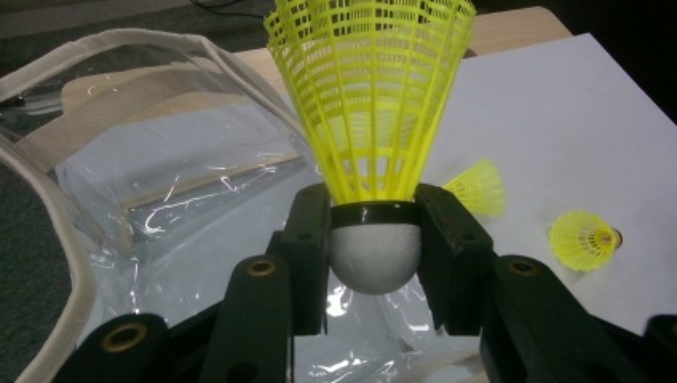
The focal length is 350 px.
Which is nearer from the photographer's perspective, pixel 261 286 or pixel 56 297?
pixel 261 286

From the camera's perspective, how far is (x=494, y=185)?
0.354 m

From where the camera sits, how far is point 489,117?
1.542 ft

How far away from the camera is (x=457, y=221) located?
84 millimetres

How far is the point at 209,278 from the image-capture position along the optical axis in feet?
1.051

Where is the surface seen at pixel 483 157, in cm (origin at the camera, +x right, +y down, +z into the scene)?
(18.2, -4.3, 43.8)

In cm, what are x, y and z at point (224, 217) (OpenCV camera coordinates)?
(-11.5, 2.6, 34.7)

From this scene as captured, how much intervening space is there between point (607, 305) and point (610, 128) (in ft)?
0.885

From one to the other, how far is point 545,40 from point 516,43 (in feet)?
0.211

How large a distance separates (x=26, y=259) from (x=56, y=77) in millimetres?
995

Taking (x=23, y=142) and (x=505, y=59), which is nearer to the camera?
(x=23, y=142)

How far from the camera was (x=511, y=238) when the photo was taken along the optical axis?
1.292 ft

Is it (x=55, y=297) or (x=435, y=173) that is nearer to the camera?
(x=435, y=173)

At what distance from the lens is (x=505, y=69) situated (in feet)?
1.700

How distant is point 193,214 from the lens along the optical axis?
13.49 inches

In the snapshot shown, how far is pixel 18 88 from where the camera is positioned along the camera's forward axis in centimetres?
21.5

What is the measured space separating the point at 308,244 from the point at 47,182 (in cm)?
16.8

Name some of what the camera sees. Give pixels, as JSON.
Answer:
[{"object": "yellow shuttlecock", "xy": [368, 102]}]
